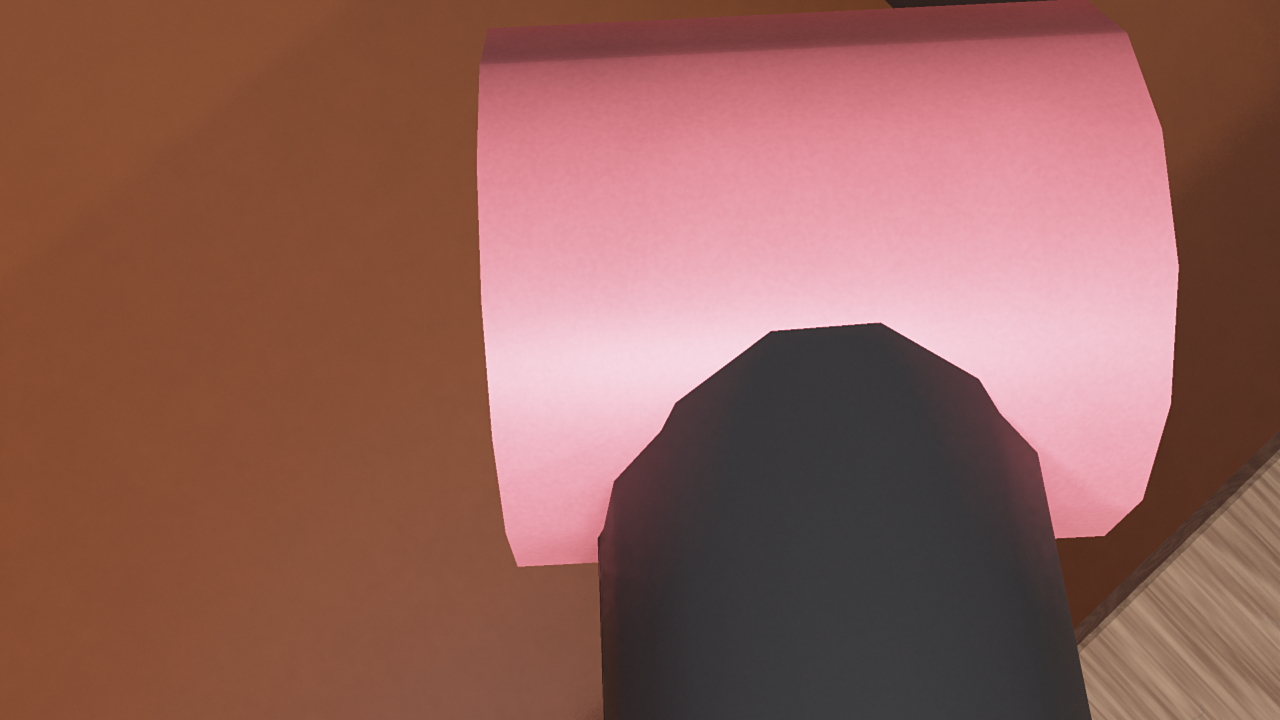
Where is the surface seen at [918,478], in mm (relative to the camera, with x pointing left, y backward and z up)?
(-31, -160, -13)

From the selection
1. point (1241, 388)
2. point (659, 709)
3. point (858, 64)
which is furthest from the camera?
point (1241, 388)

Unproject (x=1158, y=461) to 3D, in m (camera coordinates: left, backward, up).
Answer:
(-0.521, -1.430, -0.102)

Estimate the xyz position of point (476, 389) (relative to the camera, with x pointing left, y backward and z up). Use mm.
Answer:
(166, -1444, -30)

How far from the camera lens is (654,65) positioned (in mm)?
179

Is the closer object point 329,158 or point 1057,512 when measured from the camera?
point 1057,512

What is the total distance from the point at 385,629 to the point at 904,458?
1.296m

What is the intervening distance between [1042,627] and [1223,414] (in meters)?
1.390

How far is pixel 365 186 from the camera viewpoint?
4.864 ft

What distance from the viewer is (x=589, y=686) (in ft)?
4.560

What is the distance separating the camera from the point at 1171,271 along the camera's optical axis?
0.168 meters

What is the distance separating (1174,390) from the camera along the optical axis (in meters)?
1.443

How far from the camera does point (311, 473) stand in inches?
56.23

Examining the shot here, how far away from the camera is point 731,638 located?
0.506 feet

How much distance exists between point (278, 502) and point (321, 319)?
19.0 centimetres

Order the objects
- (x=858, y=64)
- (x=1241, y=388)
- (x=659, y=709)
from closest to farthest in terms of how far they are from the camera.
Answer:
(x=659, y=709)
(x=858, y=64)
(x=1241, y=388)

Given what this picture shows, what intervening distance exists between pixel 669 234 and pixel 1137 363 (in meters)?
0.058

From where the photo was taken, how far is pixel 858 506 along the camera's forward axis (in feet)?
0.516

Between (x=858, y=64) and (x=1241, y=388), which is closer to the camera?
(x=858, y=64)

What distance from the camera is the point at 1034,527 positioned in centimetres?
16.8

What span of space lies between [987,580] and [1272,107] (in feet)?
4.949

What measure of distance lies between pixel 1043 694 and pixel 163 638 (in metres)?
1.367
